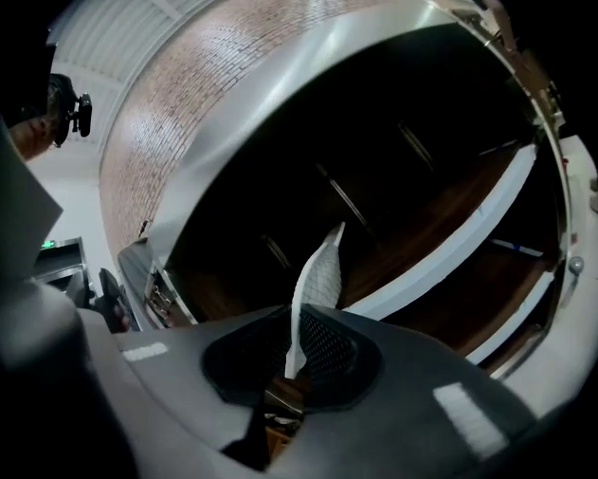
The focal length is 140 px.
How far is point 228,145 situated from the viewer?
0.507 ft

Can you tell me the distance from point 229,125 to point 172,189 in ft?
0.45

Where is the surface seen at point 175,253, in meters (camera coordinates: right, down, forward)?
(-0.232, 0.028, 0.222)

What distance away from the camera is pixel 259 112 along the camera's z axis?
137 millimetres

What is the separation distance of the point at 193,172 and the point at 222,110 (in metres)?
0.10

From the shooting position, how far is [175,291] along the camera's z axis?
22.4cm

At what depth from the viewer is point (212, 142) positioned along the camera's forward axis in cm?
15.5

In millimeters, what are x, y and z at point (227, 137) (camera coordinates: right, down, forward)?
(-93, -133, 151)

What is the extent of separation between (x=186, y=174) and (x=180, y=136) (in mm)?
1128

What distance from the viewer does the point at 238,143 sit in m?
0.15

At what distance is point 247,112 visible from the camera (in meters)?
0.14

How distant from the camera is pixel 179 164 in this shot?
0.550 ft

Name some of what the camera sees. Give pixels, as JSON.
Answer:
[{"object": "slipper", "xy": [317, 281]}]

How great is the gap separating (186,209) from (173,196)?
0.04 m

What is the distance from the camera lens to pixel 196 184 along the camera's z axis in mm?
175
